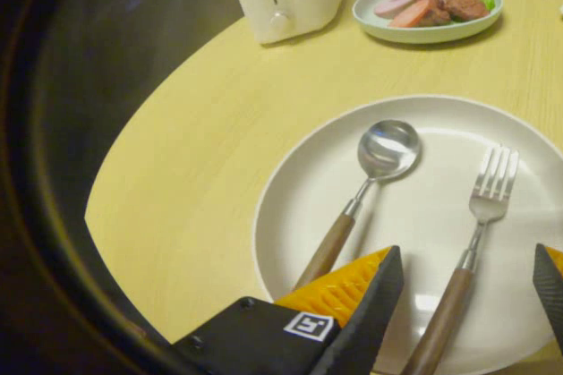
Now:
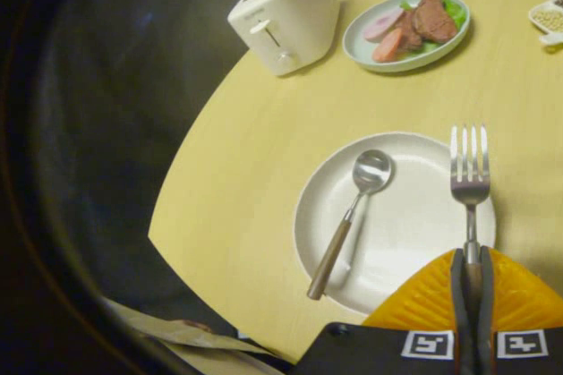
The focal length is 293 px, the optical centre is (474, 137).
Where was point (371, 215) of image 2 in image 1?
[384, 210]
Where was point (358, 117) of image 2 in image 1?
[364, 88]
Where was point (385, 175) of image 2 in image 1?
[409, 156]
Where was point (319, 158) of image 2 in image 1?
[309, 128]
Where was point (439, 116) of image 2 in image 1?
[474, 92]
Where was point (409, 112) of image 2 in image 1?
[434, 86]
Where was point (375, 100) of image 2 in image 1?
[387, 72]
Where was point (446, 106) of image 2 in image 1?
[481, 82]
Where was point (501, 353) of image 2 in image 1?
on the gripper
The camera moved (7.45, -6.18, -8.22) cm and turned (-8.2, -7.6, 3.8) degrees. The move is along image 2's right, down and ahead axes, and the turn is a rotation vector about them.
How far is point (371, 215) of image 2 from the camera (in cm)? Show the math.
In image 1: (384, 210)
Lens distortion: too large to triangulate
Estimated depth ≈ 28.7 cm
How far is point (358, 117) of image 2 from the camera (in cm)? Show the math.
In image 1: (364, 88)
Lens distortion: too large to triangulate
Estimated depth ≈ 36.9 cm
